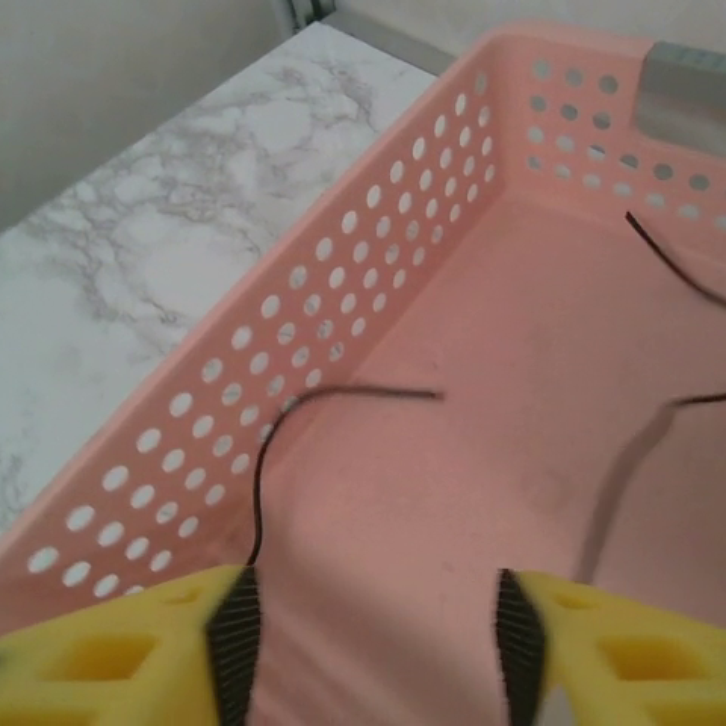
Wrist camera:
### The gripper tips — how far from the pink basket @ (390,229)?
174 millimetres

